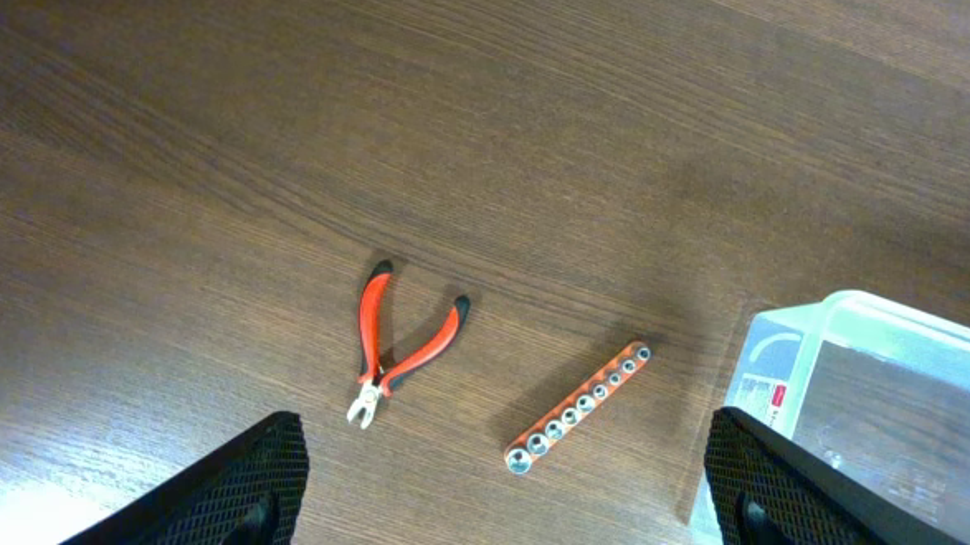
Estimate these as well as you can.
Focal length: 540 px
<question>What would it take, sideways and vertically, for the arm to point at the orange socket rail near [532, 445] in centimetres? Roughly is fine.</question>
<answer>right: 2 centimetres; down: 20 centimetres</answer>
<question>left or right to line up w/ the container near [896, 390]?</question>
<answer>right</answer>
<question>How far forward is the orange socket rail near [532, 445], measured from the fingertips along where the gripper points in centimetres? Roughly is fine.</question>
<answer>approx. 19 centimetres</answer>
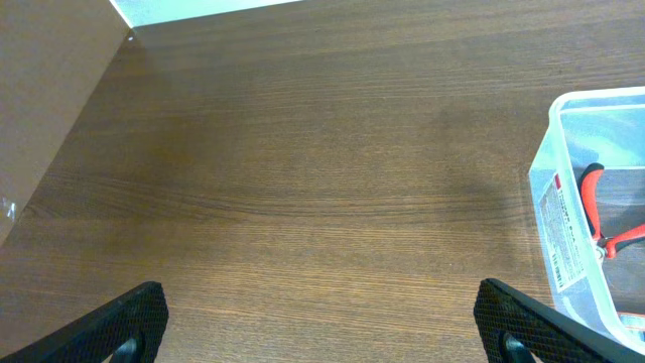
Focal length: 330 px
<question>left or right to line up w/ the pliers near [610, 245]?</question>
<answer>right</answer>
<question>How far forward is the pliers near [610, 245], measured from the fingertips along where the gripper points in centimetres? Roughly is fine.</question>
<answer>approx. 15 centimetres</answer>
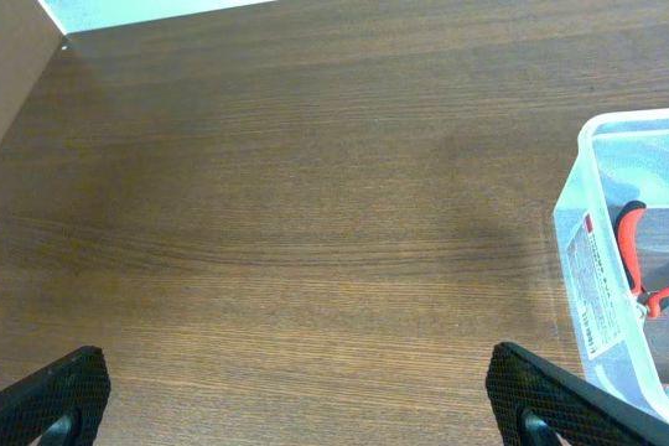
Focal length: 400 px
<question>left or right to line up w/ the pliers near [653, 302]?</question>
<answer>right</answer>
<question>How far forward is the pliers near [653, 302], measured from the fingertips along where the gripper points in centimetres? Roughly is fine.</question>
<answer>approx. 15 centimetres</answer>
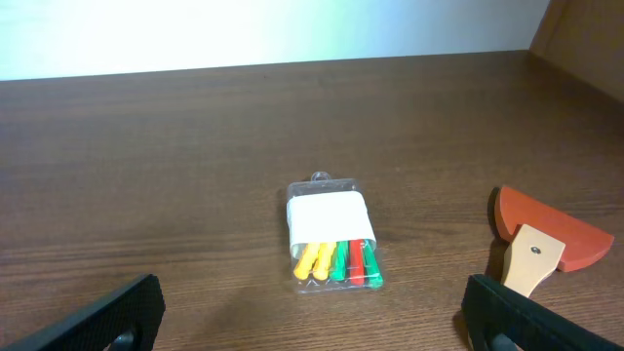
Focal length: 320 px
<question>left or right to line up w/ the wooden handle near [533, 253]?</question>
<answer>right</answer>
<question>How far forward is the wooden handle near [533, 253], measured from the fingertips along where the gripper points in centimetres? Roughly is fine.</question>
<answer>approx. 14 centimetres</answer>
